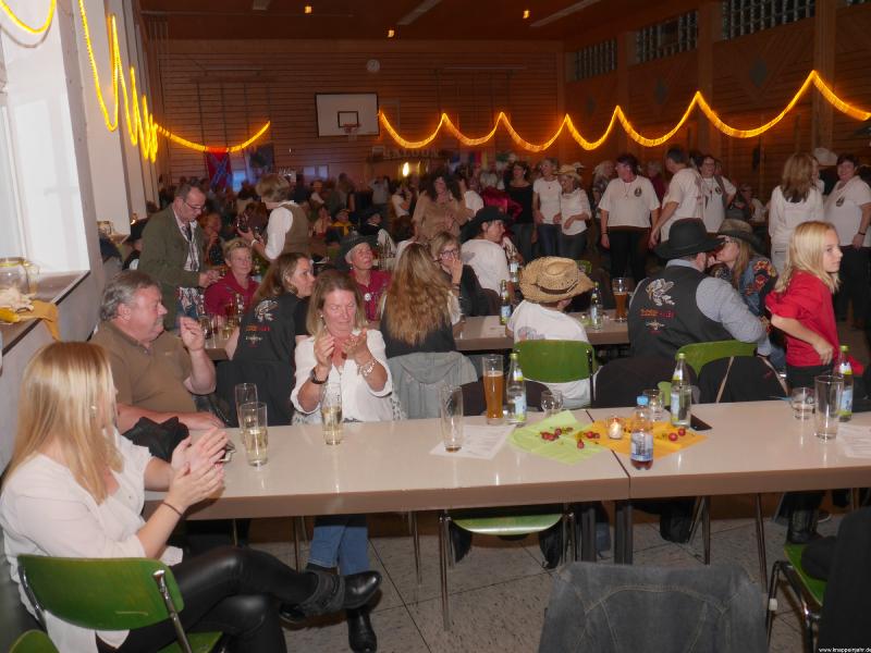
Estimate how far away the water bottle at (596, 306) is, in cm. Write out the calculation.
Edges: (594, 283), (597, 329)
Physical span ≈ 26.2 cm
Span in pixels = √((597 − 594)² + (329 − 283)²) = 46 px
Focal length ≈ 700 px
Distance from the camera = focal length × physical span / span in pixels = 700 × 26.2 / 46 = 398.7 cm
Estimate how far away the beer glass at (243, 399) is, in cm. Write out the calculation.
Edges: (236, 384), (240, 424)
Physical span ≈ 13.9 cm
Span in pixels = √((240 − 236)² + (424 − 384)²) = 40 px
Distance from the camera = focal length × physical span / span in pixels = 700 × 13.9 / 40 = 243.2 cm
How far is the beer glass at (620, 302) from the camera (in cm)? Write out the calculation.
Edges: (620, 277), (620, 322)
Physical span ≈ 26.4 cm
Span in pixels = 322 − 277 = 45 px
Distance from the camera = focal length × physical span / span in pixels = 700 × 26.4 / 45 = 410.7 cm
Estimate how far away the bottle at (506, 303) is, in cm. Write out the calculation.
Edges: (506, 280), (506, 326)
Physical span ≈ 27.0 cm
Span in pixels = 326 − 280 = 46 px
Distance from the camera = focal length × physical span / span in pixels = 700 × 27.0 / 46 = 410.9 cm
